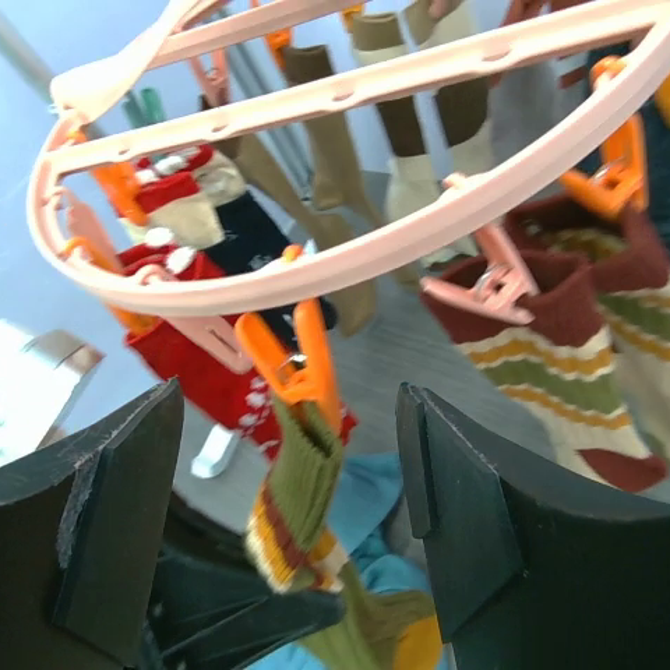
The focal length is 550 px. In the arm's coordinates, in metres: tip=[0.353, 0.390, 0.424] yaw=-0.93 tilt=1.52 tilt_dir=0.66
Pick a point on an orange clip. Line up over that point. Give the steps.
Orange clip: at (299, 383)
Spot straight below the gripper: (289, 400)
Offset right in the image ≈ -0.015 m
Offset up in the image ≈ 0.033 m
Image right, in the arm's axes = (cos(yaw), sin(yaw)) = (cos(-0.93), sin(-0.93)) = (0.598, -0.802)
Image up, in the arm's axes = (-sin(yaw), cos(yaw)) = (0.802, 0.598)
Move = offset right × image right + offset up × image up = -0.015 × (0.598, -0.802) + 0.033 × (0.802, 0.598) = (0.017, 0.032) m
Goal = tip + move = (0.353, 0.390) + (0.017, 0.032) = (0.370, 0.422) m
Distance to move = √(0.017² + 0.032²) = 0.036 m
Lined up before moving (within 0.02 m)? 0.036 ≥ 0.02, so no
